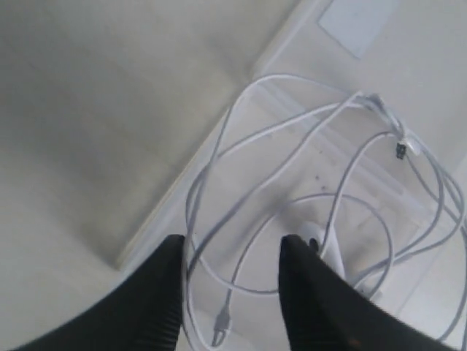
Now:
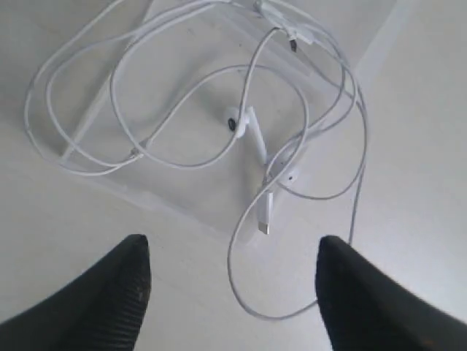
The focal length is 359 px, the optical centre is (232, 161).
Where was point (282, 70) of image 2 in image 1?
[373, 187]
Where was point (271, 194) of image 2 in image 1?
hidden
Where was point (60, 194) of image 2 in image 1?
hidden
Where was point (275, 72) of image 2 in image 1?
[365, 190]
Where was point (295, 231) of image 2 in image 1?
out of view
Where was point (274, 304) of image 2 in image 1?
out of view
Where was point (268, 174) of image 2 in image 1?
hidden
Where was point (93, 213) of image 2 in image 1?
hidden
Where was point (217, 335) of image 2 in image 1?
out of view
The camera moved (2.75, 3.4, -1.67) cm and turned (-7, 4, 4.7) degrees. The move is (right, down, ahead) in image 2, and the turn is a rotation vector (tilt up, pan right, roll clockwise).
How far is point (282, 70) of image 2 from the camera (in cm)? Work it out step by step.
In image 1: (373, 187)
Lens distortion: small
Corrected for the turn = (373, 187) rotated by (7, -4, -4.7) degrees = (345, 133)
Shift in x = 345 - 282 = 63 px
Pixels from centre = 345 - 232 = 113 px
Depth = (focal length * move right - pixels from centre * move ahead) / shift = (359 * 2.75 - 113 * (-1.67)) / 63 = (987.25 - (-188.71)) / 63 = 1175.96 / 63 = 18.7 cm
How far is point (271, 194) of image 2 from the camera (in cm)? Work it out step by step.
In image 1: hidden, so can't triangulate
Depth ~ 20.0 cm
